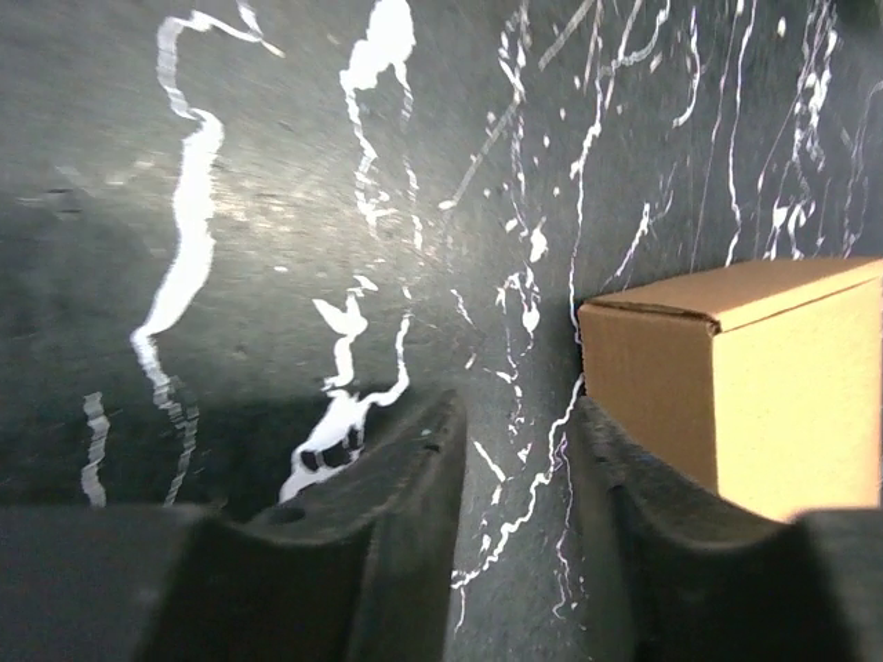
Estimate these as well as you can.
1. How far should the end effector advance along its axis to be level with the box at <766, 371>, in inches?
0.6
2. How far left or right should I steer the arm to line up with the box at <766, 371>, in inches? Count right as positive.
2.7
